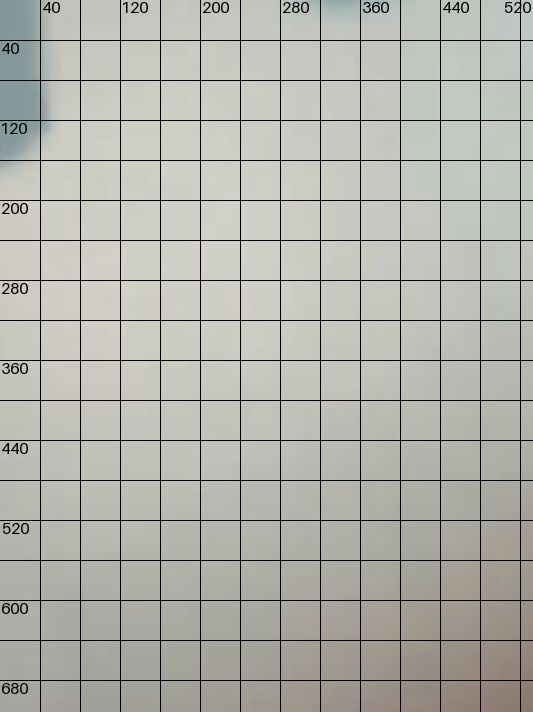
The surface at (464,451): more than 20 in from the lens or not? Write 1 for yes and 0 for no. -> 0
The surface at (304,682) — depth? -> approx. 7.8 in
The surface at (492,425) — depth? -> approx. 7.4 in
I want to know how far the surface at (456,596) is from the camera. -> approx. 7.7 in
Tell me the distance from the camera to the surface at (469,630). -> approx. 7.8 in
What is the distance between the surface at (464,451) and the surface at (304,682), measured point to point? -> approx. 1.9 in
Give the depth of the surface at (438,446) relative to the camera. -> approx. 7.4 in
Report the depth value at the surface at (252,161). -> approx. 6.9 in
